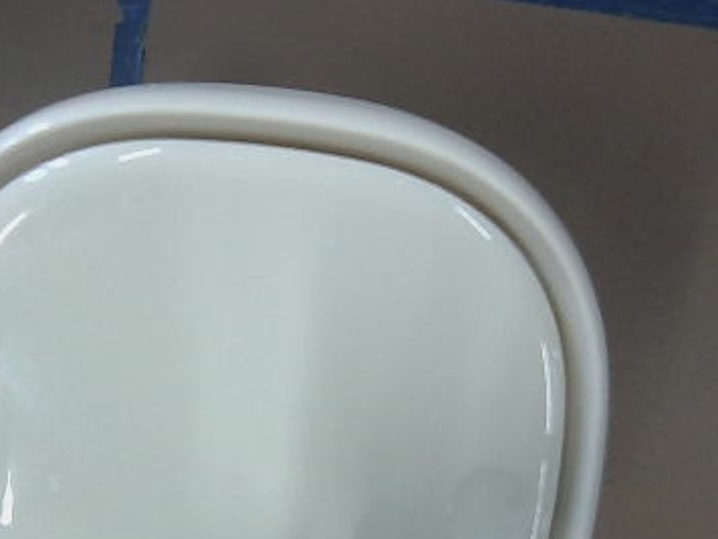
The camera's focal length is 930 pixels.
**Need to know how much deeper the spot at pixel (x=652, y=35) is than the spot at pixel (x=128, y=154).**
The offset in depth of the spot at pixel (x=652, y=35) relative to the spot at pixel (x=128, y=154) is 0.13 m.

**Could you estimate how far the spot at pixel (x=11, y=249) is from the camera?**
The estimated depth of the spot at pixel (x=11, y=249) from the camera is 0.16 m.

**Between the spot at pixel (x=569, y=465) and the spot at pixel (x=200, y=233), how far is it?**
distance from the spot at pixel (x=200, y=233) to the spot at pixel (x=569, y=465) is roughly 0.08 m

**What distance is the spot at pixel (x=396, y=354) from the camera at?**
Looking through the camera, the spot at pixel (x=396, y=354) is about 0.17 m away.

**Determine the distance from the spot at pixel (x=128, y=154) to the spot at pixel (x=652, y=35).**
The 3D distance between the spot at pixel (x=128, y=154) and the spot at pixel (x=652, y=35) comes to 0.19 m.

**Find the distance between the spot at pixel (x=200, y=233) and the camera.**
The depth of the spot at pixel (x=200, y=233) is 0.16 m.

